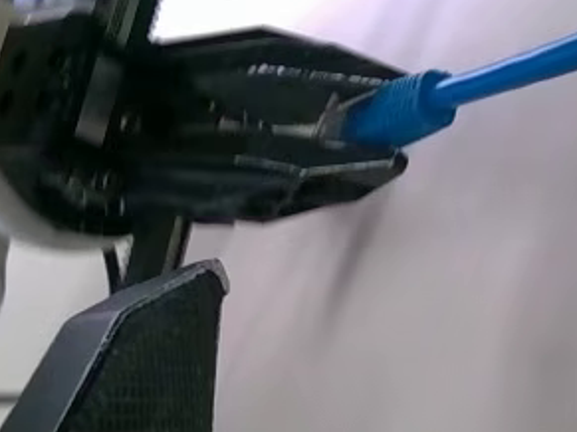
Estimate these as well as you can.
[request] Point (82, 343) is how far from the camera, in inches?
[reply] ~3.0 inches
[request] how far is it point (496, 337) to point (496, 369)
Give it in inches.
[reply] ~0.4 inches
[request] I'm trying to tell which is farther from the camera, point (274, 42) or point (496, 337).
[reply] point (496, 337)
